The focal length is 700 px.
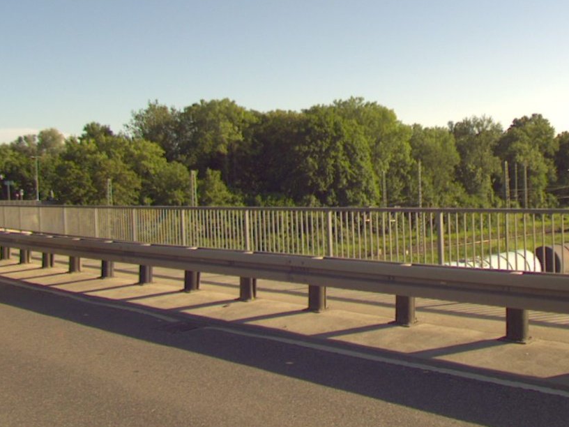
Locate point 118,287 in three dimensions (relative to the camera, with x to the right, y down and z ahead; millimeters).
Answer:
(-2541, 1102, 11059)

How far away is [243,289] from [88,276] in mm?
3842

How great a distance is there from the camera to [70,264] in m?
13.2

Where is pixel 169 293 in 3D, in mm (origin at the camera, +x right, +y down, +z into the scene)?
(-1631, 1105, 10225)

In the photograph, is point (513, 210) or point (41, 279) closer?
point (513, 210)

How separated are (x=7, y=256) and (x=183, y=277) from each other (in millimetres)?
2801

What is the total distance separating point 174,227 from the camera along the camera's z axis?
16125 millimetres

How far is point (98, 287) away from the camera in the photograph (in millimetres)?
11397

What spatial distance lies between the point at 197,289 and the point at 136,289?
3.58ft

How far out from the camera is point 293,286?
1001 centimetres

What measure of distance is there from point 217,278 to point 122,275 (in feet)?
6.97

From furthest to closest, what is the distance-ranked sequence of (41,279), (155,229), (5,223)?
(155,229), (41,279), (5,223)

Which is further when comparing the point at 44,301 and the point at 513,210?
the point at 44,301

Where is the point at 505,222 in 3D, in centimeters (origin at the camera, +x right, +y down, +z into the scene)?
(299, 12, 918)

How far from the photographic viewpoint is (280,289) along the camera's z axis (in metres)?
9.82

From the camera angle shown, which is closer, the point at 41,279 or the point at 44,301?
the point at 44,301

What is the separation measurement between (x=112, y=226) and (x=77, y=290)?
7004mm

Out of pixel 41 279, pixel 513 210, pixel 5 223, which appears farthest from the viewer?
pixel 41 279

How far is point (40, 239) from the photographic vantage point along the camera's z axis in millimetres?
13561

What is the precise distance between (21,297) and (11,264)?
0.93m

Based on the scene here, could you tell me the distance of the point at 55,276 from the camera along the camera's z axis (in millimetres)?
12996

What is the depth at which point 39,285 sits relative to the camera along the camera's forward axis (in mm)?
12406

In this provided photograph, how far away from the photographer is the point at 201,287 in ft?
34.0
